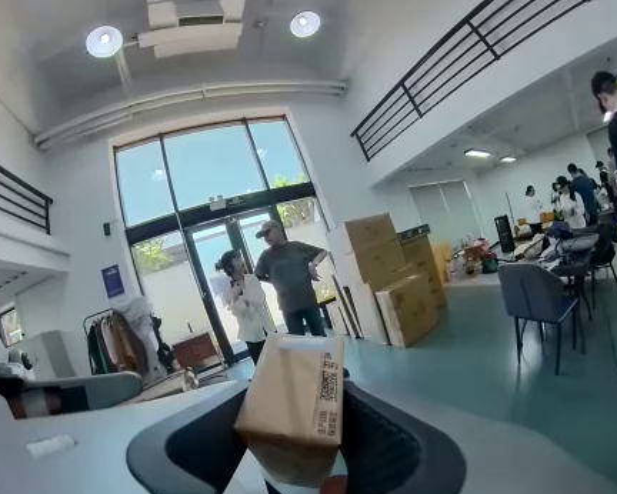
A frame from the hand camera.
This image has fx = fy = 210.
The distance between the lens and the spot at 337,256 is 262.4 cm.
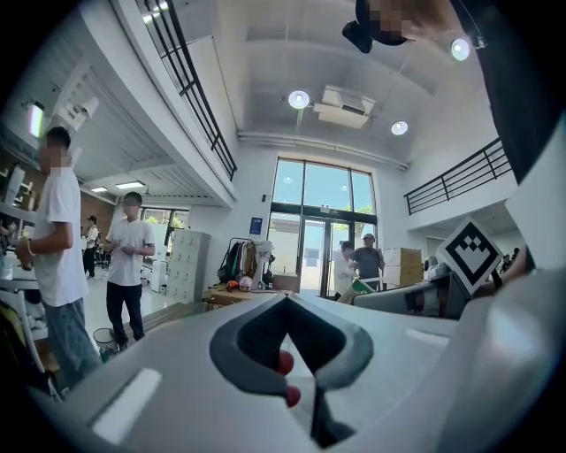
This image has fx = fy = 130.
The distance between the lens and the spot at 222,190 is 262.8 cm.
